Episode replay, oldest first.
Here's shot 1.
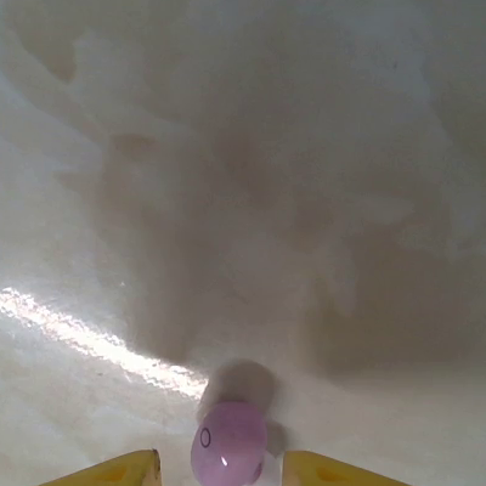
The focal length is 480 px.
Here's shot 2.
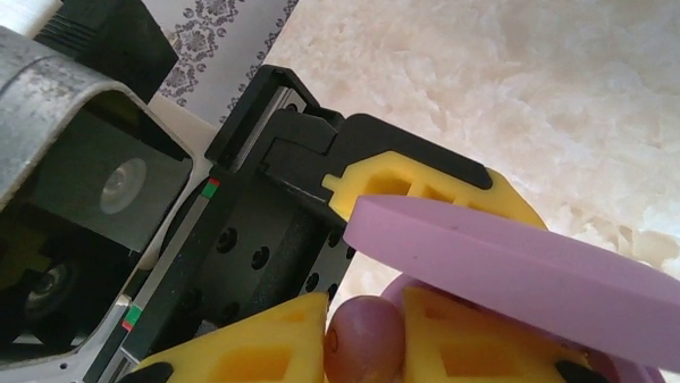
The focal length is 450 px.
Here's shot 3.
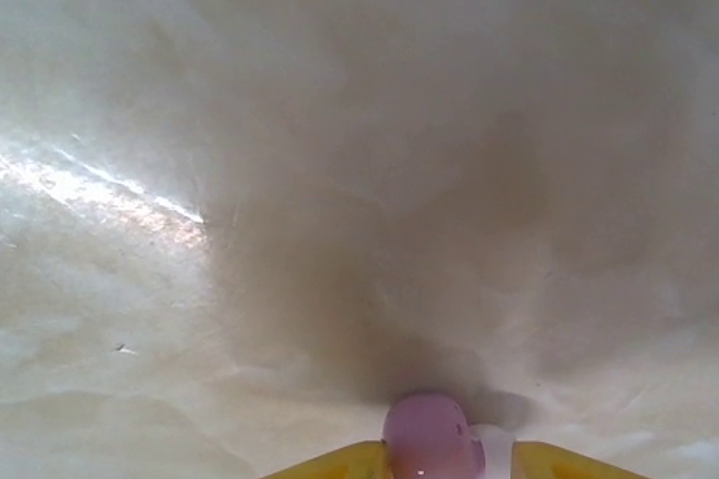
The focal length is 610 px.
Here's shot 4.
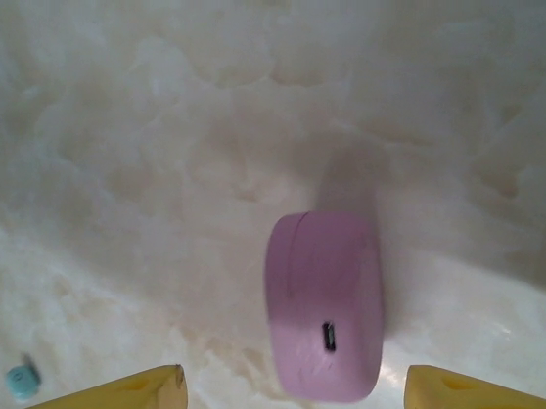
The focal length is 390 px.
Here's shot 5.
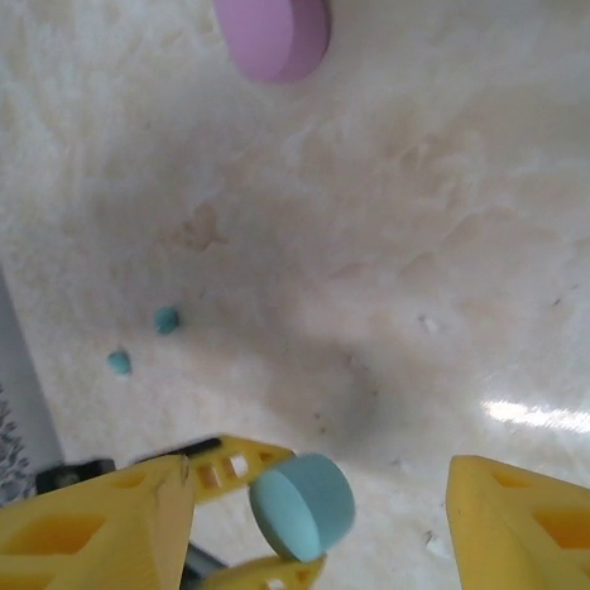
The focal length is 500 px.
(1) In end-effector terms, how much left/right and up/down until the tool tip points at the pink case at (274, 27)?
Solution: Roughly 1.6 cm left and 8.1 cm up.
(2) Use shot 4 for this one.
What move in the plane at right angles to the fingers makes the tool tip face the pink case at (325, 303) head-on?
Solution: Adjust 0.8 cm right and 1.4 cm up.
